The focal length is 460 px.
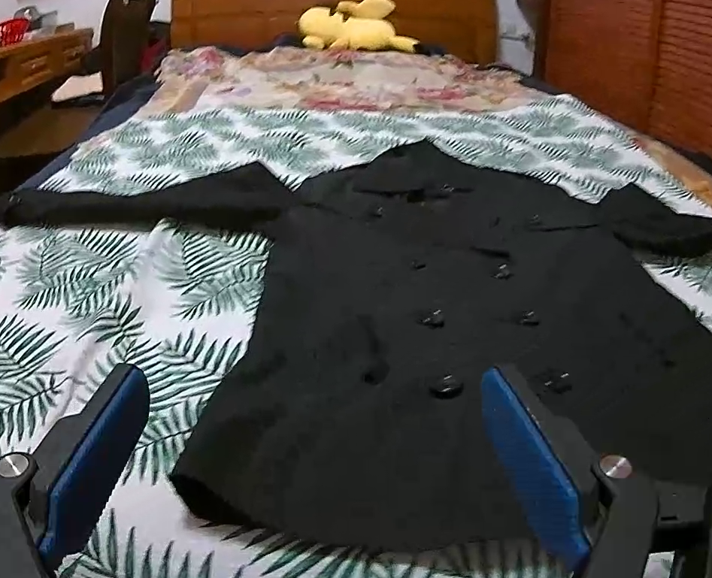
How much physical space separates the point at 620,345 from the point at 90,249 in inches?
20.89

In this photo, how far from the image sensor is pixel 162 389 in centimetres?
29.4

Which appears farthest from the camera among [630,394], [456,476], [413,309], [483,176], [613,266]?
[483,176]

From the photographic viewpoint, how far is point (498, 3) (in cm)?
176.8

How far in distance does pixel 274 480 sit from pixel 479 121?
921 millimetres

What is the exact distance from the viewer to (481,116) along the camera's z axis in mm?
997

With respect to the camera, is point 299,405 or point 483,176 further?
point 483,176

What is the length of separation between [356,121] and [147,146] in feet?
1.393

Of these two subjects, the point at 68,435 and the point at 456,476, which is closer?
the point at 68,435

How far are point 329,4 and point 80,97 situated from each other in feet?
3.407

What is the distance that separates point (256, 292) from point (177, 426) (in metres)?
0.159

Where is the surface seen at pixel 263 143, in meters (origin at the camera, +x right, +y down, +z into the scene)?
(-0.152, -0.241, 0.737)

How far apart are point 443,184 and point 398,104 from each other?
57.5 centimetres

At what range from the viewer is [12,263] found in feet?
1.331

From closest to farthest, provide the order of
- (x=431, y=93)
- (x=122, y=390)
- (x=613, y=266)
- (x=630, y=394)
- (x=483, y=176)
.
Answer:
(x=122, y=390)
(x=630, y=394)
(x=613, y=266)
(x=483, y=176)
(x=431, y=93)

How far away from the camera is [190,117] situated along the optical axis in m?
0.930

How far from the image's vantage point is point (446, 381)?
0.312 meters

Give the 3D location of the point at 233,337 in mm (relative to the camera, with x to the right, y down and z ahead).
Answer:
(-93, 38, 348)

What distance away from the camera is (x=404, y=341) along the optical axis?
1.142 ft

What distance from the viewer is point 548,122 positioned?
0.936 metres

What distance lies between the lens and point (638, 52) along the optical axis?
3.405 ft

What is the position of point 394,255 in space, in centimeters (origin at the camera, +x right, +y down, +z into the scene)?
(3.7, -3.2, 44.7)

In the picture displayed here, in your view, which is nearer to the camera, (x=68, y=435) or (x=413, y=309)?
(x=68, y=435)
